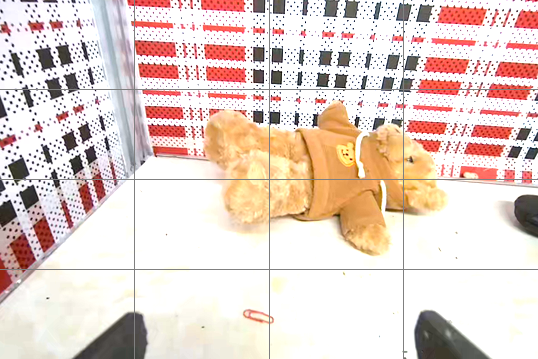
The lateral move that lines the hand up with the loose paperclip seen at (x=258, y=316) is 1.8 centimetres to the left.
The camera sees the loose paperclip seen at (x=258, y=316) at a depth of 25.4 centimetres.
